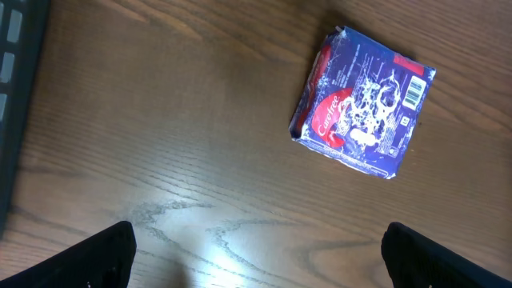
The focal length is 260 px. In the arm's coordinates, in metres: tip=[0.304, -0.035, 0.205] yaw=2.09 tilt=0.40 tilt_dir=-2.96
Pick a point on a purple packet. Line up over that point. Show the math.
Purple packet: pixel (354, 119)
Going straight down, the gripper lands at: (231, 158)
Error right in the picture ~ 0.120 m
Error up in the picture ~ 0.048 m
Picture right, in the arm's axes = (cos(yaw), sin(yaw)) = (cos(2.09), sin(2.09)) = (-0.496, 0.868)
Picture up, in the arm's axes = (-sin(yaw), cos(yaw)) = (-0.868, -0.496)
Move = error right * picture right + error up * picture up = 0.120 * (-0.496, 0.868) + 0.048 * (-0.868, -0.496) = (-0.101, 0.080) m
New position = tip + move = (0.304, -0.035) + (-0.101, 0.080) = (0.203, 0.045) m
Length of the move = sqrt((-0.101)**2 + 0.080**2) = 0.129 m
Lined up already (within 0.02 m)? 0.129 >= 0.02, so no
